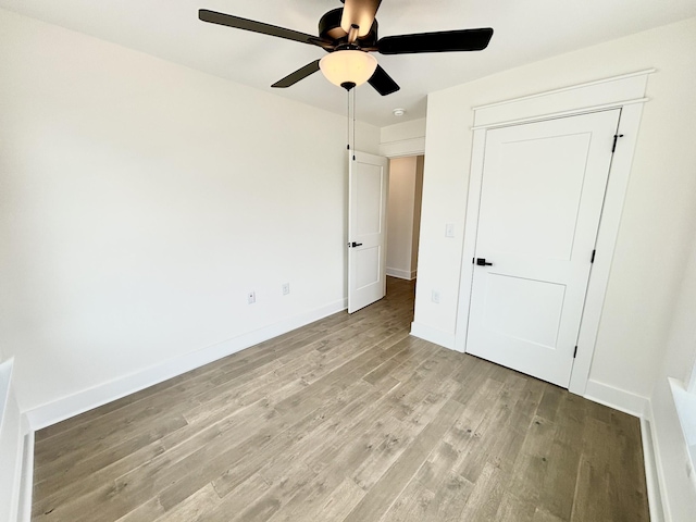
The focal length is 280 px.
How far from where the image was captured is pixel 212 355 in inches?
100

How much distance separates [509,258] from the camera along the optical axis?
91.9 inches

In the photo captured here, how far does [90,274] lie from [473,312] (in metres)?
2.96

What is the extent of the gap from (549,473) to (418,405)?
775 mm

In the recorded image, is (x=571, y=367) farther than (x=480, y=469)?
Yes

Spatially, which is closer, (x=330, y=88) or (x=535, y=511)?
(x=535, y=511)

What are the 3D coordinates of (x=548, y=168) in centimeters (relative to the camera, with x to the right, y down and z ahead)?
(146, -68, 207)

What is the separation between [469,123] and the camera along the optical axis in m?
2.40

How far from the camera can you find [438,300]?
2.82m

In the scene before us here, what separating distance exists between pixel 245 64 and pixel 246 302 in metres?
1.97

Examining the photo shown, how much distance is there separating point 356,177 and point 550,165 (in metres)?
1.90

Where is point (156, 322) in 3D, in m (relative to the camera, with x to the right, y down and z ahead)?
(-1.49, 0.48, 2.21)

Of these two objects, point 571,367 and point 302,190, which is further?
point 302,190

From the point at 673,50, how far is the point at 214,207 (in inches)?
125

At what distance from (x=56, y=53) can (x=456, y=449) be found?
129 inches

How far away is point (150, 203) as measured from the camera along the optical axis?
6.81 feet

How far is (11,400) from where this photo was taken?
1501 mm

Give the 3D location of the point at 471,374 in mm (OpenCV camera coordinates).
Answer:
(1032, 950, 2379)

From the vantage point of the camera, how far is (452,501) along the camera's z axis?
1.38 meters

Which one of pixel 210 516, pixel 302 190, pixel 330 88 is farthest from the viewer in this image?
pixel 302 190

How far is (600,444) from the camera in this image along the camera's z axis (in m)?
1.69

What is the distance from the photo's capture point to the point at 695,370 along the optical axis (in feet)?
4.21

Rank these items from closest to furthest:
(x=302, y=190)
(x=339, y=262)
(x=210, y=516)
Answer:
(x=210, y=516) → (x=302, y=190) → (x=339, y=262)
